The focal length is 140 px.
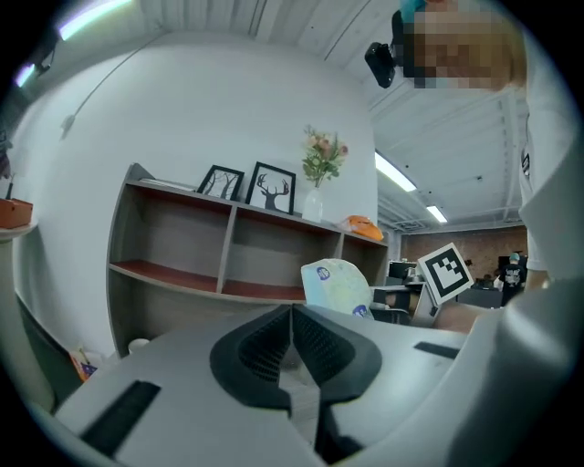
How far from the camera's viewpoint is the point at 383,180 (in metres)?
2.277

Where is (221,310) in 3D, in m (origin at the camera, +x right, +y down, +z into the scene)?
(-0.233, 0.250, 0.386)

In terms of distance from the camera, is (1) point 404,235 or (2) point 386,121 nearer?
(2) point 386,121

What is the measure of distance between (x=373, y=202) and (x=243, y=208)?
0.666m

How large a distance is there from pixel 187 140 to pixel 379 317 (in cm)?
74.3

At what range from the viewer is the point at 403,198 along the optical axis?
2.591 metres

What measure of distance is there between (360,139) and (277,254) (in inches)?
33.68

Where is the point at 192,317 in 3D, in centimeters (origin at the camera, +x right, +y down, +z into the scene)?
(-32.4, 27.3, 34.9)

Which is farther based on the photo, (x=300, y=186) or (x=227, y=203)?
(x=300, y=186)

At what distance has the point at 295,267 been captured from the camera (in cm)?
48.2

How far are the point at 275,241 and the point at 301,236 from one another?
0.099 metres

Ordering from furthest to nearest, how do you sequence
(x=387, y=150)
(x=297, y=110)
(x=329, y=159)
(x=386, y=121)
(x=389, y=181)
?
1. (x=389, y=181)
2. (x=387, y=150)
3. (x=386, y=121)
4. (x=297, y=110)
5. (x=329, y=159)

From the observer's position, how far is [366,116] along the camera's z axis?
2.588 ft

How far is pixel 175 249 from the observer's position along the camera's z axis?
34.8 cm

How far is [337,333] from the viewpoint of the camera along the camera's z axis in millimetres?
63

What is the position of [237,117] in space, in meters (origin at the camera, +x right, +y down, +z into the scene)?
(-0.233, -0.497, 0.456)

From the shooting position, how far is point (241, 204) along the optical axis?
30.9 cm

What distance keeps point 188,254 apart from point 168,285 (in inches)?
5.29

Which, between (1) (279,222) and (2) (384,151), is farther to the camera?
(2) (384,151)

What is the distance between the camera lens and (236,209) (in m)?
0.310

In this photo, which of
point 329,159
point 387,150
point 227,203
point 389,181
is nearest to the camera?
point 227,203

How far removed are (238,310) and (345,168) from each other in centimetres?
76.1

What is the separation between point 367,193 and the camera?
2.154 feet
